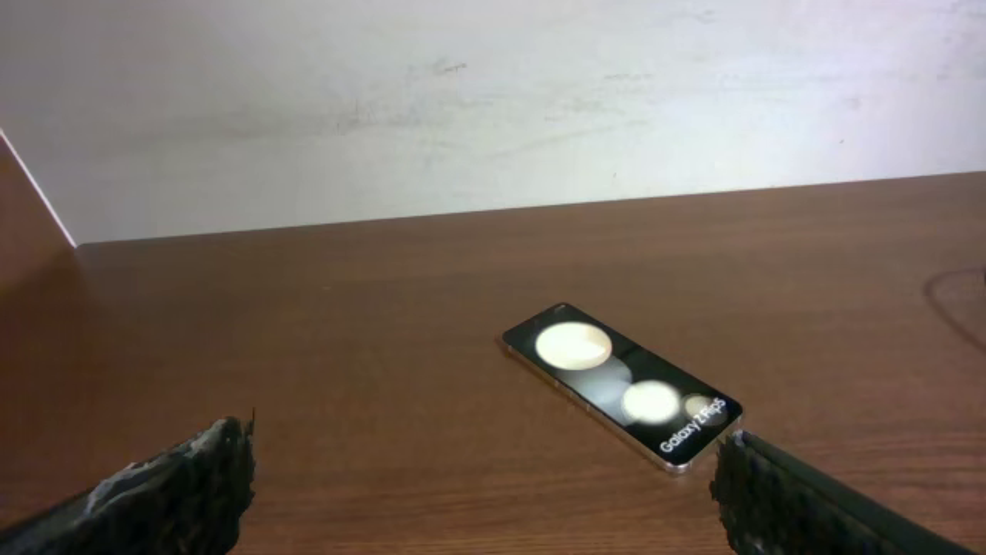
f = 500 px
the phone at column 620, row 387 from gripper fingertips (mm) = 258
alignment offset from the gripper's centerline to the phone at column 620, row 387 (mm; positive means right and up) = 85, -141
